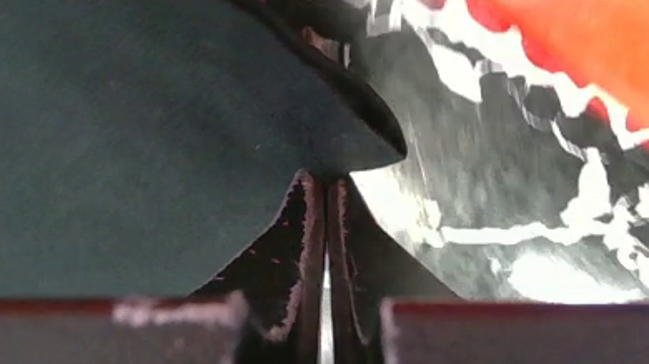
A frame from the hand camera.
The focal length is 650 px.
Prompt: Are you pointing at the black cloth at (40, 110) closely enough that the miss is under 3.6 cm? (yes/no)
Response: no

Prompt: How far forward until the jaws are level with the black cloth? Use centimetres.
Response: The fingertips would come level with the black cloth after a forward move of 1.7 cm.

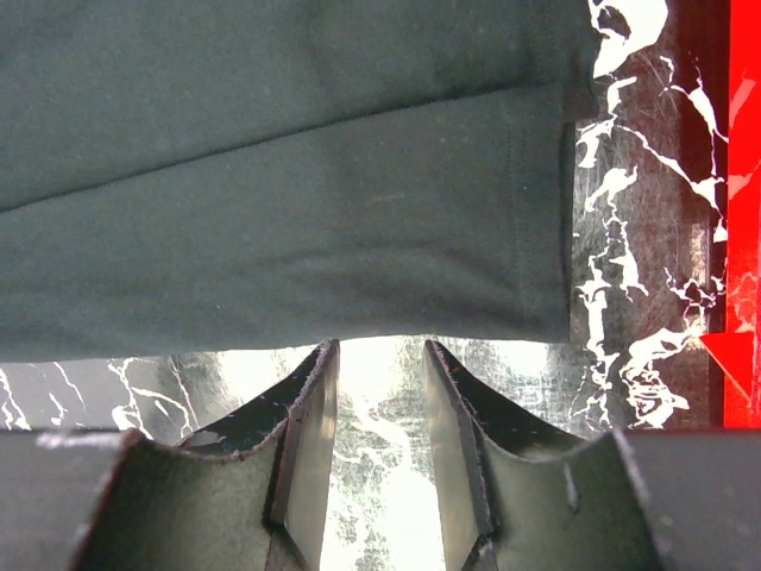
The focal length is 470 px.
Prompt: How far forward until the jaws are level with the black cloth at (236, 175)? Use centimetres.
Response: The fingertips would come level with the black cloth after a forward move of 10.5 cm.

